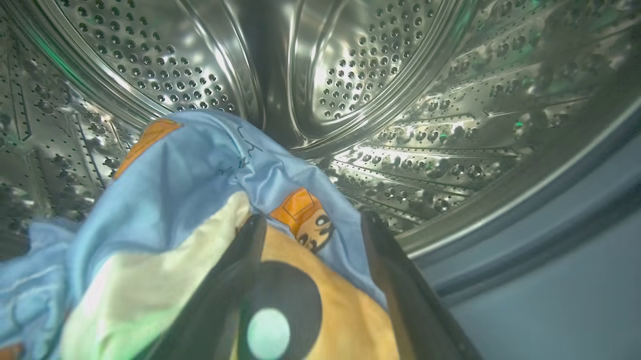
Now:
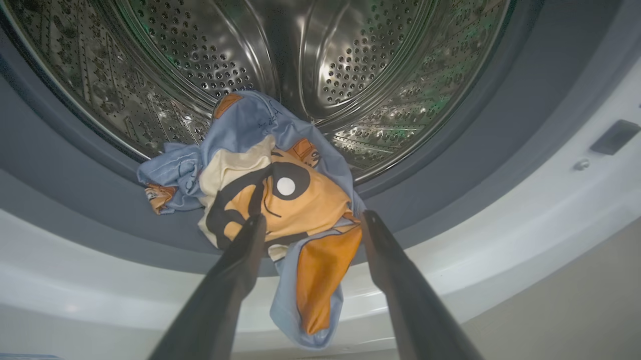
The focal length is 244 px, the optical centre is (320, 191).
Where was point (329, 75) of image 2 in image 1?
[327, 83]
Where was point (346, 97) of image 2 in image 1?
[348, 110]
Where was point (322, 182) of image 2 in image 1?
[348, 307]
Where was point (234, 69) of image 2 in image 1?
[201, 77]
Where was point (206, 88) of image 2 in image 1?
[165, 102]
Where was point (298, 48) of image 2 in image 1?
[286, 50]
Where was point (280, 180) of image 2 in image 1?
[256, 318]
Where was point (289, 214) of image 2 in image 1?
out of view
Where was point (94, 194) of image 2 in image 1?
out of view
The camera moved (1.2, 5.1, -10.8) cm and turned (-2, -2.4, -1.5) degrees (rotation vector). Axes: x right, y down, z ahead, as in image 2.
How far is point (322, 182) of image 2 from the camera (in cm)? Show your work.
Match in image 1: (348, 307)
Lens distortion: small
With the camera's turn undone = (348, 307) rotated by (2, 2.4, 1.5) degrees = (355, 298)
Disparity in y = 298 - 182 = 116 px
Pixels from centre = 298 - 191 = 107 px
Depth = (focal length * move down - pixels from centre * move ahead) / disparity = (244 * 5.1 - 107 * (-10.8)) / 116 = (1244.4 - (-1155.6)) / 116 = 2400 / 116 = 20.7 cm
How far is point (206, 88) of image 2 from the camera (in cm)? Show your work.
Match in image 1: (165, 102)
Lens distortion: small
With the camera's turn undone = (165, 102) rotated by (2, 2.4, 1.5) degrees = (179, 91)
Disparity in x = 179 - 206 = -27 px
Pixels from centre = 179 - 320 = -141 px
Depth = (focal length * move right - pixels from centre * move ahead) / disparity = (244 * 1.2 - (-141) * (-10.8)) / (-27) = (292.8 - 1522.8) / (-27) = -1230 / (-27) = 45.6 cm
